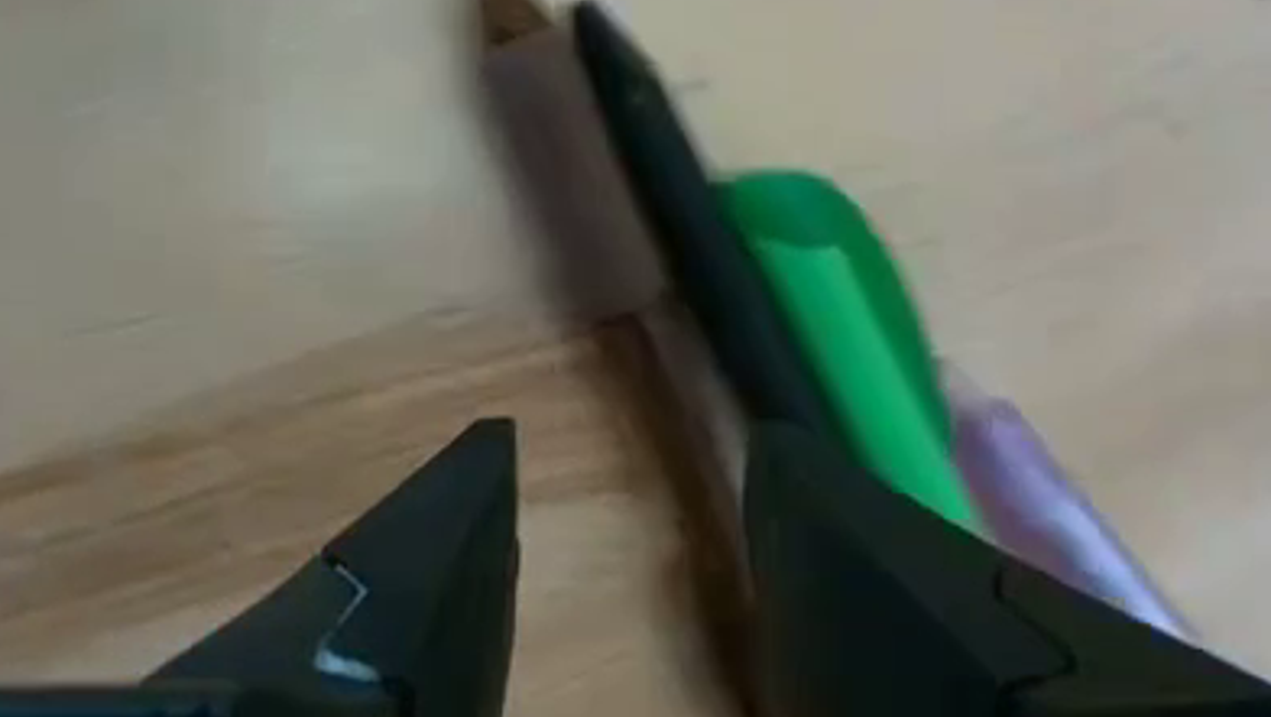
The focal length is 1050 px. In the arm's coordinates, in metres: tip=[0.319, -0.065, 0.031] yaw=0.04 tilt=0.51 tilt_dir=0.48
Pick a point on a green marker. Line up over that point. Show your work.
Green marker: pixel (838, 335)
Where the gripper would land: (487, 387)
Gap right in the image ≈ 0.044 m
Gap up in the image ≈ 0.006 m
Image right, in the arm's axes = (cos(yaw), sin(yaw)) = (cos(0.04), sin(0.04)) = (0.999, 0.040)
Image up, in the arm's axes = (-sin(yaw), cos(yaw)) = (-0.040, 0.999)
Move = gap right × image right + gap up × image up = 0.044 × (0.999, 0.040) + 0.006 × (-0.040, 0.999) = (0.044, 0.008) m
Goal = tip + move = (0.319, -0.065) + (0.044, 0.008) = (0.363, -0.057) m
Length of the move = √(0.044² + 0.008²) = 0.045 m
Lined up to begin with (within 0.02 m)? 0.045 ≥ 0.02, so no
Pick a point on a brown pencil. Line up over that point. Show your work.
Brown pencil: pixel (582, 209)
Where the gripper would land: (487, 387)
Gap right in the image ≈ 0.012 m
Gap up in the image ≈ 0.025 m
Image right, in the arm's axes = (cos(yaw), sin(yaw)) = (cos(0.04), sin(0.04)) = (0.999, 0.040)
Image up, in the arm's axes = (-sin(yaw), cos(yaw)) = (-0.040, 0.999)
Move = gap right × image right + gap up × image up = 0.012 × (0.999, 0.040) + 0.025 × (-0.040, 0.999) = (0.011, 0.025) m
Goal = tip + move = (0.319, -0.065) + (0.011, 0.025) = (0.330, -0.040) m
Length of the move = √(0.011² + 0.025²) = 0.027 m
Lined up to begin with (within 0.02 m)? 0.027 ≥ 0.02, so no
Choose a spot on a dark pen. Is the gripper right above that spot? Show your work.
Dark pen: pixel (676, 222)
Where the gripper would land: (487, 387)
Gap right in the image ≈ 0.021 m
Gap up in the image ≈ 0.023 m
Image right, in the arm's axes = (cos(yaw), sin(yaw)) = (cos(0.04), sin(0.04)) = (0.999, 0.040)
Image up, in the arm's axes = (-sin(yaw), cos(yaw)) = (-0.040, 0.999)
Move = gap right × image right + gap up × image up = 0.021 × (0.999, 0.040) + 0.023 × (-0.040, 0.999) = (0.020, 0.024) m
Goal = tip + move = (0.319, -0.065) + (0.020, 0.024) = (0.339, -0.041) m
Length of the move = √(0.020² + 0.024²) = 0.031 m
Lined up (within 0.02 m)? 0.031 ≥ 0.02, so no
